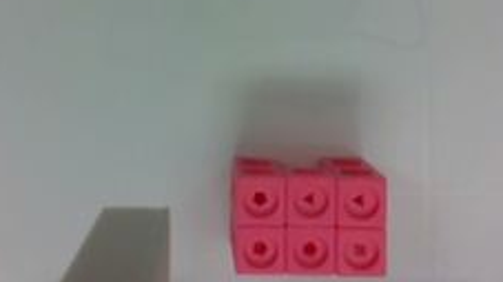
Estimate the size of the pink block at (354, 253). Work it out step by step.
Physical span ≈ 1.9 cm
Endpoints: (337, 253), (386, 253)
Span in the image = 386 − 337 = 49 px
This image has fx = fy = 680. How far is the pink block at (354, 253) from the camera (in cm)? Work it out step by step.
Depth = focal length × physical span ÷ span in the image = 680 × 1.9 ÷ 49 = 26.4 cm
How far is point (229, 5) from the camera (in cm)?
30.0
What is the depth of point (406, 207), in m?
0.304
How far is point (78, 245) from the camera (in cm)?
30.4
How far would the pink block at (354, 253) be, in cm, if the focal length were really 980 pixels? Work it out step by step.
Depth = focal length × physical span ÷ span in the image = 980 × 1.9 ÷ 49 = 38.0 cm
